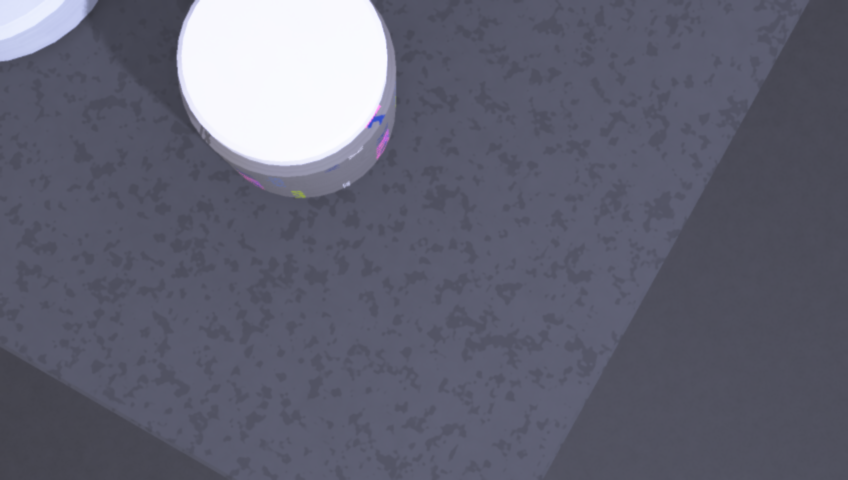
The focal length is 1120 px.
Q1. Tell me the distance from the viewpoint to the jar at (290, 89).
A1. Approximately 38.9 cm

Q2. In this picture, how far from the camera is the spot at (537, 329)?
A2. Approximately 48.0 cm

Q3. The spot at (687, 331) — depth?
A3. Approximately 113.6 cm

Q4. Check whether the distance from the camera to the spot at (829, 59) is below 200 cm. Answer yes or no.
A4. Yes

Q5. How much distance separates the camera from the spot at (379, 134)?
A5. Approximately 42.6 cm

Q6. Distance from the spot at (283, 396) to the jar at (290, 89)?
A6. Approximately 14.8 cm

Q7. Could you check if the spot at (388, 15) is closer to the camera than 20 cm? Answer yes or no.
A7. No

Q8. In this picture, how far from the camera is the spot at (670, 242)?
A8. Approximately 48.4 cm

